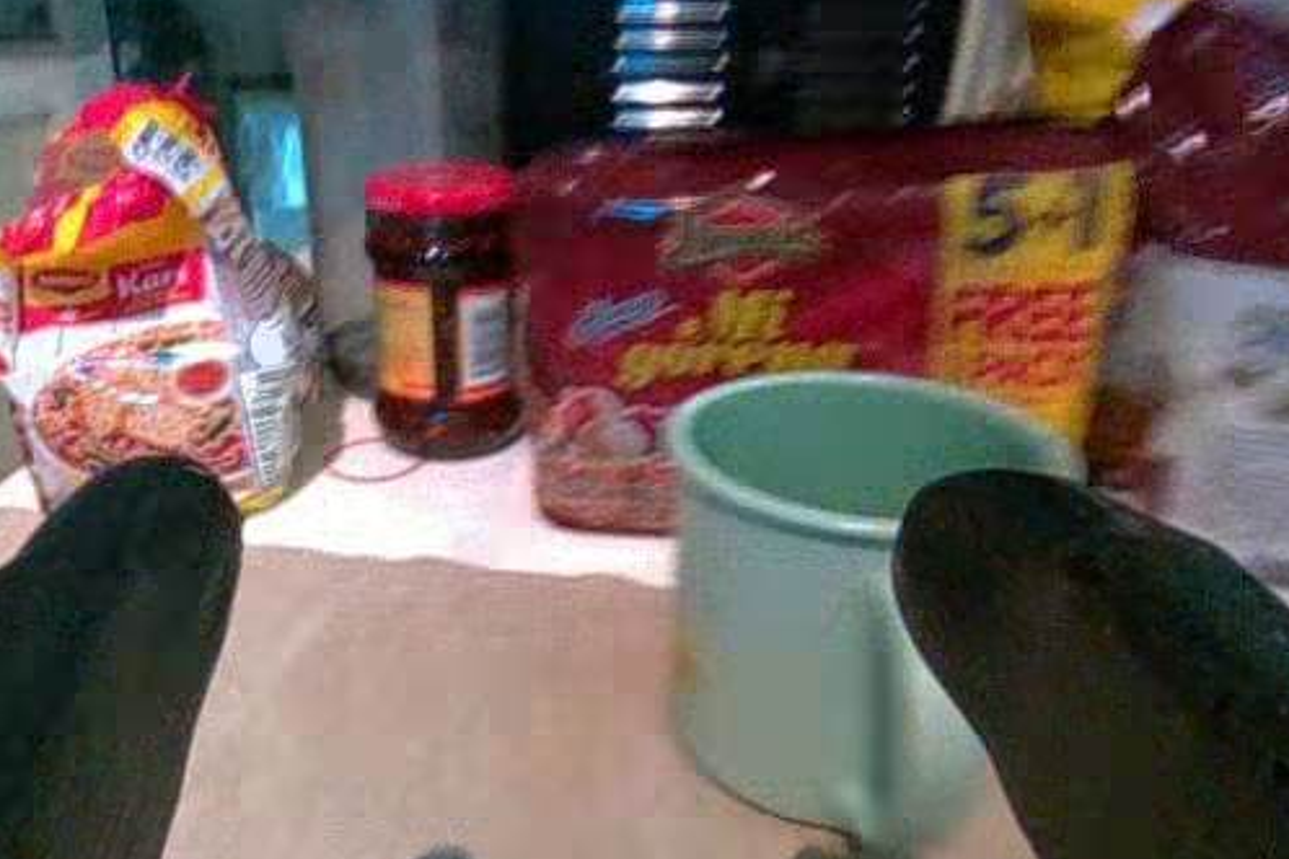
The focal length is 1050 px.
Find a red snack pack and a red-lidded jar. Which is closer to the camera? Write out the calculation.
Red snack pack: pixel (951, 252), depth ≈ 29.7 cm
Red-lidded jar: pixel (441, 244), depth ≈ 37.6 cm
Depths: 29.7 < 37.6
Answer: red snack pack
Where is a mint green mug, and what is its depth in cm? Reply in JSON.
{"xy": [808, 702], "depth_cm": 21.7}
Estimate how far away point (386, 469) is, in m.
0.404
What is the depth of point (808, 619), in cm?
20.9
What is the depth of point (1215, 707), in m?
0.064
